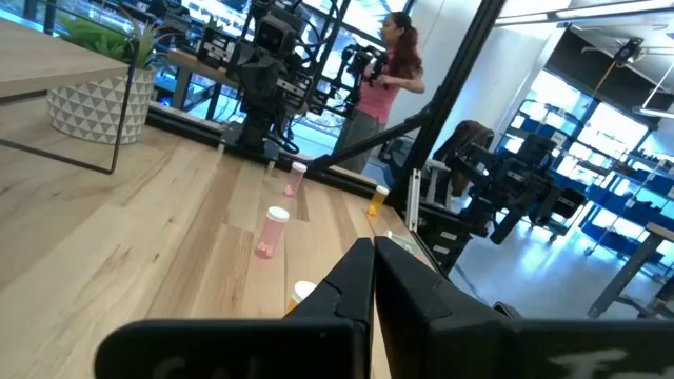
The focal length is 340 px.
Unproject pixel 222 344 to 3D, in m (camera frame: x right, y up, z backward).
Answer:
(-0.012, -0.016, -0.036)

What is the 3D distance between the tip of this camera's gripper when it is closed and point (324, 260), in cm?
38.0

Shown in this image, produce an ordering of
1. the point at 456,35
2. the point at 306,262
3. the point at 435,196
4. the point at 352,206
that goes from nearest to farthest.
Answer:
the point at 306,262, the point at 352,206, the point at 435,196, the point at 456,35

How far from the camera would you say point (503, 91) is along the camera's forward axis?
3.863 metres

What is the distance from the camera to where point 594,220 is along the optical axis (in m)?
4.297

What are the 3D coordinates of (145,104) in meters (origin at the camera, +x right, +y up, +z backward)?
(-0.321, 0.145, -0.558)

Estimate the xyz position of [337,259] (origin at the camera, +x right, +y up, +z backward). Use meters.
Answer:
(-0.004, -0.097, -0.497)

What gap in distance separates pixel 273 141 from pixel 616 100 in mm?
5066

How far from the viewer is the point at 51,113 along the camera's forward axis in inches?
19.81

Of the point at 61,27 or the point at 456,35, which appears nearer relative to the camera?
the point at 61,27

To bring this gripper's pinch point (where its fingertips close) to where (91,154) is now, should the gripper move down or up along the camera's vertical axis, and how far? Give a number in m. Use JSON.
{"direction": "up", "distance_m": 0.074}

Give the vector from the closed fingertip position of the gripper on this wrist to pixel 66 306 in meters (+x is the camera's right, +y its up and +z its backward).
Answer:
(-0.221, -0.069, -0.150)

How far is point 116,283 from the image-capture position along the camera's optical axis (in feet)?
0.979

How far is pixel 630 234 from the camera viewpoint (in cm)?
404.6

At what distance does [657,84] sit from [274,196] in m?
5.429

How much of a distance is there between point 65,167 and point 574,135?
506.2cm

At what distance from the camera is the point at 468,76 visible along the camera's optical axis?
0.755 metres

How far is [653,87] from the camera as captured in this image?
4141 mm

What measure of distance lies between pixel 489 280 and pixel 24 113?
2854 millimetres

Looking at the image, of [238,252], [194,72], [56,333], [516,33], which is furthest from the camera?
[516,33]

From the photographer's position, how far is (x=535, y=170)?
0.781 m

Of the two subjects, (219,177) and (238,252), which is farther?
(219,177)

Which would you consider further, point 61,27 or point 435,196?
point 435,196

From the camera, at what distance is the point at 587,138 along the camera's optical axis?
13.899 feet

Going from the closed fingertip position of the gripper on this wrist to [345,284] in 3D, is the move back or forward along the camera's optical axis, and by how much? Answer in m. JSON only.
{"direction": "back", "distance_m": 0.038}

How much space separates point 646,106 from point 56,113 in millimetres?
5578

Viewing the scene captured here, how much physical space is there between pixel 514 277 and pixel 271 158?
9.529 feet
